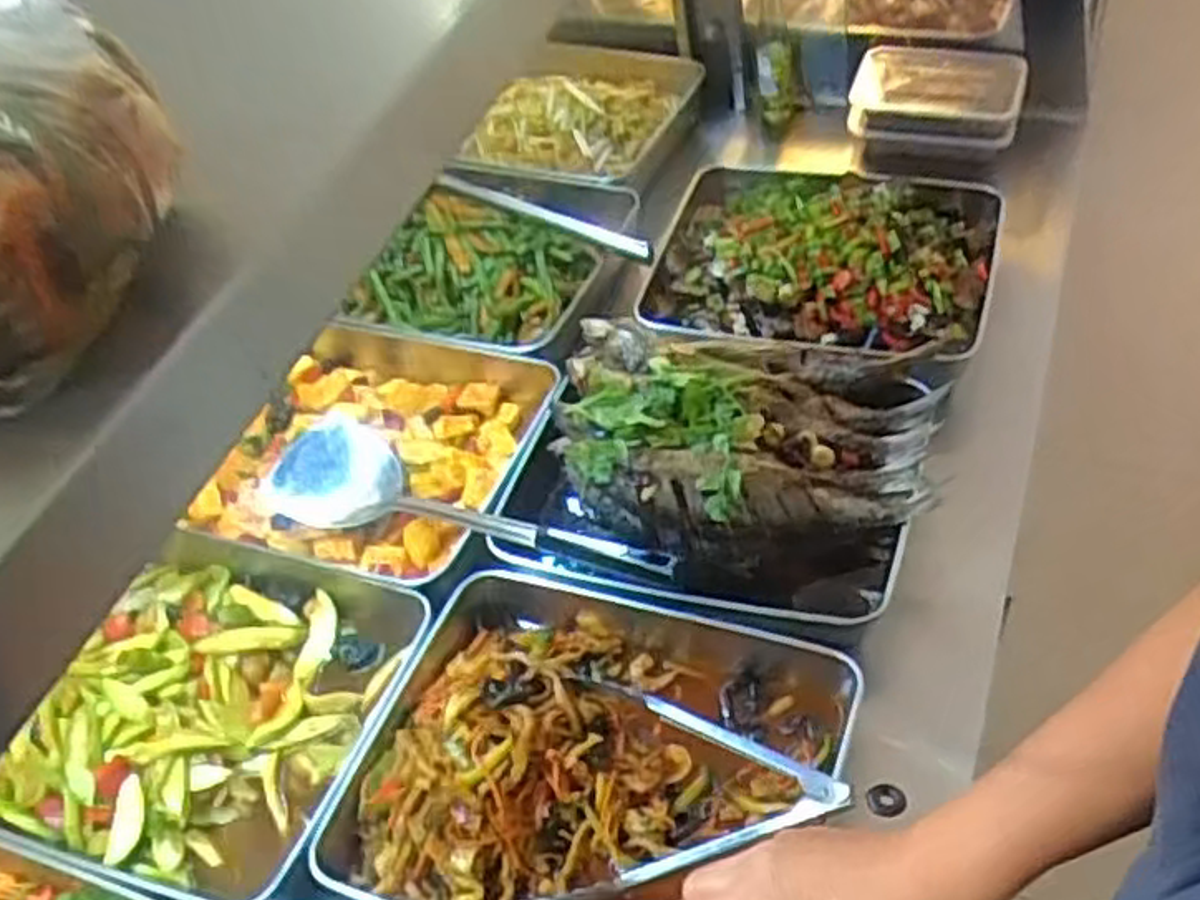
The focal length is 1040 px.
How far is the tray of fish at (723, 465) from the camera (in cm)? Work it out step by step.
Edges: (546, 446), (934, 496)
Actual size ≈ 29.7 cm
Size in the image = sqrt((934 - 546)^2 + (496 - 446)^2) = 391 px
Depth = focal length * actual size / size in the image = 1040 * 29.7 / 391 = 79.0 cm
